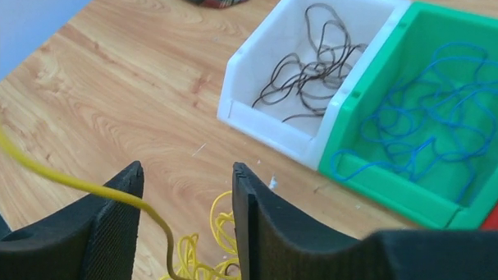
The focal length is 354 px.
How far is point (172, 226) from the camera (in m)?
0.363
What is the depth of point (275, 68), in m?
0.417
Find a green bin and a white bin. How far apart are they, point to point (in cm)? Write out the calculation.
Green bin: at (432, 119), depth ≈ 34.3 cm
White bin: at (305, 65), depth ≈ 41.8 cm
Offset in the image plane ≈ 12.2 cm
Depth offset = 41.8 - 34.3 = 7.5 cm
Distance = √(offset in the image plane² + depth offset²) = √(12.2² + 7.5²) = 14.3 cm
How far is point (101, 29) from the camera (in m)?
0.586
